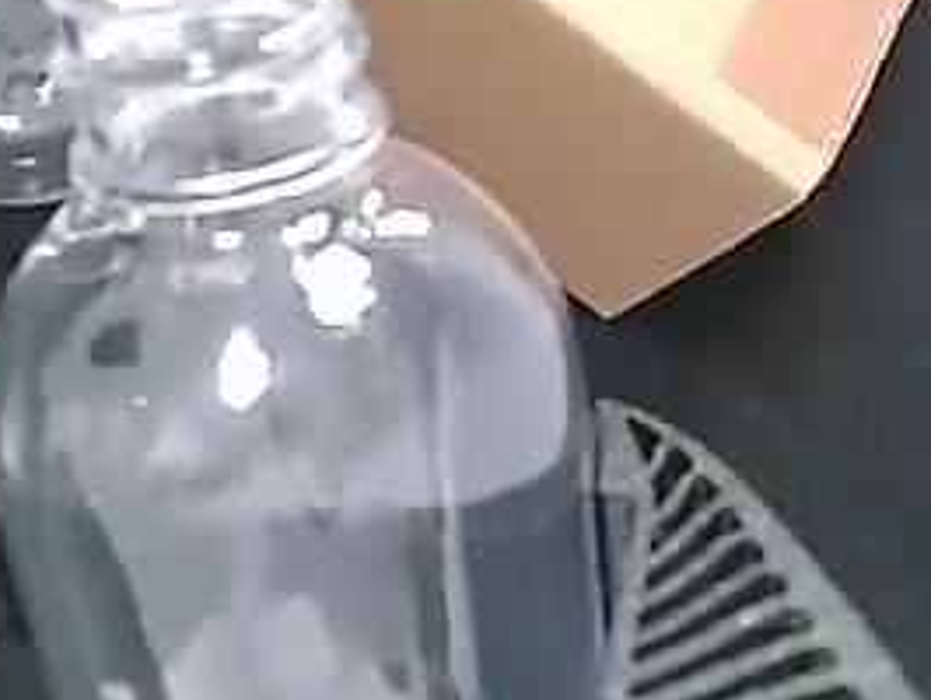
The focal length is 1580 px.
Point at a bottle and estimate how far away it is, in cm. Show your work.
Position in the image: (285, 449)
Edges: (0, 532), (591, 511)
Apparent span = √((591 − 0)² + (532 − 511)²) = 591 px
Actual span ≈ 4.3 cm
Depth = focal length × actual span / apparent span = 1580 × 4.3 / 591 = 11.5 cm
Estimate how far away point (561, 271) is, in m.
0.25
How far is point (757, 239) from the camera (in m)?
0.27
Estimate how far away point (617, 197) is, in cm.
22.5
